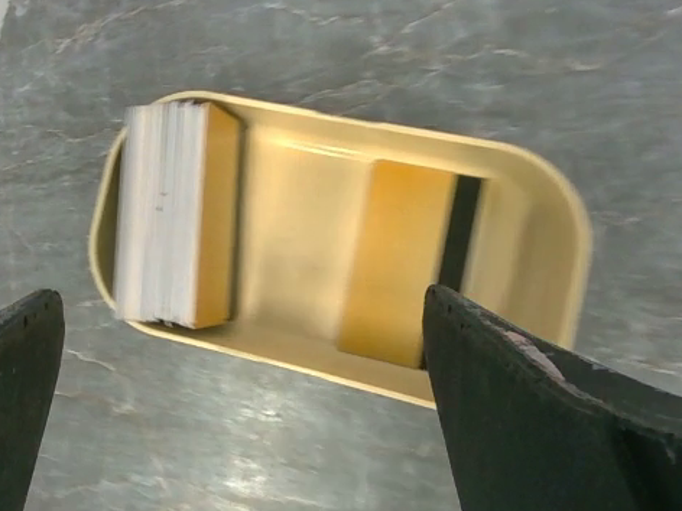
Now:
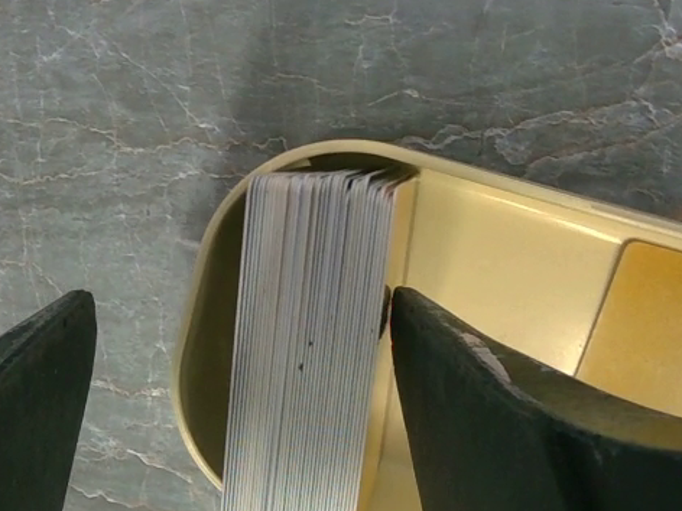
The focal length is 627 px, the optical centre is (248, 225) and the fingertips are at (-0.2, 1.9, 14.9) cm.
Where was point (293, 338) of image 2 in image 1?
[153, 192]
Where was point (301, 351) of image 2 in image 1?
[158, 199]
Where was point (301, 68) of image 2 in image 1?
[173, 80]
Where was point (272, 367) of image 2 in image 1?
[142, 210]
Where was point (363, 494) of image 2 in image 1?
[204, 298]
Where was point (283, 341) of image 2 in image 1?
[148, 194]
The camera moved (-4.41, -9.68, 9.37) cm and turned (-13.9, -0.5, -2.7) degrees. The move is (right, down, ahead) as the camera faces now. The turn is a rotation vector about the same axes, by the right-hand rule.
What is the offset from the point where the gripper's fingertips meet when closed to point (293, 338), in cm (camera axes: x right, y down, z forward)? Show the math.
In image 1: (153, 192)
Lens distortion: small
Without the rotation = (153, 192) rotated by (13.9, 0.5, 2.7) degrees = (160, 30)
Disparity in y = 30 - 338 = -308 px
Pixels from centre = 30 - 225 = -195 px
Depth = (focal length * move down - pixels from centre * move ahead) / disparity = (627 * (-9.68) - (-195) * 9.37) / (-308) = (-6069.36 - (-1827.15)) / (-308) = -4242.21 / (-308) = 13.8 cm
Right of the camera = (x - centre x) * depth / focal length = (293 - 248) * 13.8 / 627 = 1.0 cm
Down from the camera = (y - centre y) * depth / focal length = (338 - 225) * 13.8 / 627 = 2.5 cm
From the fingertips = (right, down, depth) - fingertips = (1.0, 2.5, 13.8) - (-0.2, 1.9, 14.9) = (1.2, 0.6, -1.1) cm
Would the fingertips close on that exact spot? yes
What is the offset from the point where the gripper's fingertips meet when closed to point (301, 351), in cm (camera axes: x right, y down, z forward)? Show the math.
In image 1: (158, 199)
Lens distortion: small
Without the rotation = (158, 199) rotated by (13.9, 0.5, 2.7) degrees = (165, 38)
Disparity in y = 38 - 351 = -313 px
Pixels from centre = 38 - 225 = -187 px
Depth = (focal length * move down - pixels from centre * move ahead) / disparity = (627 * (-9.68) - (-187) * 9.37) / (-313) = (-6069.36 - (-1752.19)) / (-313) = -4317.17 / (-313) = 13.8 cm
Right of the camera = (x - centre x) * depth / focal length = (301 - 248) * 13.8 / 627 = 1.2 cm
Down from the camera = (y - centre y) * depth / focal length = (351 - 225) * 13.8 / 627 = 2.8 cm
From the fingertips = (right, down, depth) - fingertips = (1.2, 2.8, 13.8) - (-0.2, 1.9, 14.9) = (1.4, 0.9, -1.1) cm
Would the fingertips close on that exact spot? yes
